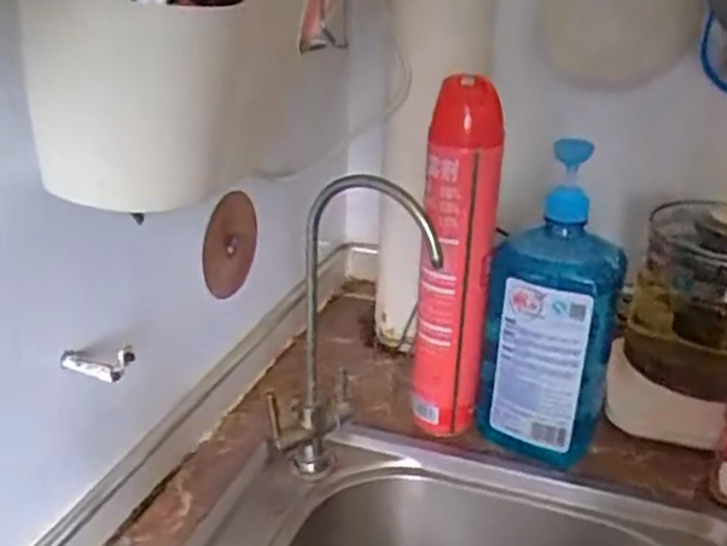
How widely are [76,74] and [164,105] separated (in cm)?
7.3

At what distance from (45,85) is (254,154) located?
21.6 centimetres

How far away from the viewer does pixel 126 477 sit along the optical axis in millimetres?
611

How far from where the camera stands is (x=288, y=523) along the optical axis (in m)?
0.62

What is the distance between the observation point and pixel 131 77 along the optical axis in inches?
19.33

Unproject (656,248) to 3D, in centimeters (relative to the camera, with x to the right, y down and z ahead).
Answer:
(29.7, -2.5, 74.6)

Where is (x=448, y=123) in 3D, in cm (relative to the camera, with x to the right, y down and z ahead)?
(7.1, -12.4, 61.3)

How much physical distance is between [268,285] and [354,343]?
133 mm

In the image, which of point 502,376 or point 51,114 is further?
point 502,376

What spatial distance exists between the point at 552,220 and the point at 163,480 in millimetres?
407

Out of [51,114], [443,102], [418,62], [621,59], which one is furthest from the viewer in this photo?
[621,59]

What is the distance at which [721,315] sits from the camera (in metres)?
0.69

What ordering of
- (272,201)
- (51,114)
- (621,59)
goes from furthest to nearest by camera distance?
1. (621,59)
2. (272,201)
3. (51,114)

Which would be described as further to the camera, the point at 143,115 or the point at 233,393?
the point at 233,393

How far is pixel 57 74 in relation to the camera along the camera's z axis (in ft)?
1.61

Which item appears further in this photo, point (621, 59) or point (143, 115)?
point (621, 59)

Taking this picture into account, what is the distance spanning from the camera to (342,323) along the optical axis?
93.6cm

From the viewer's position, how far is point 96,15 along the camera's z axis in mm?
402

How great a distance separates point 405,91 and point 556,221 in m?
0.21

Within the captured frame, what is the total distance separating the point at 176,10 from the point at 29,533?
40.1 cm

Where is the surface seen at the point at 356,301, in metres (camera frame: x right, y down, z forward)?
(-0.009, 0.038, 0.977)

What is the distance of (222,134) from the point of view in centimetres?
62.3

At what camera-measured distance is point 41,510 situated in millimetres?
556
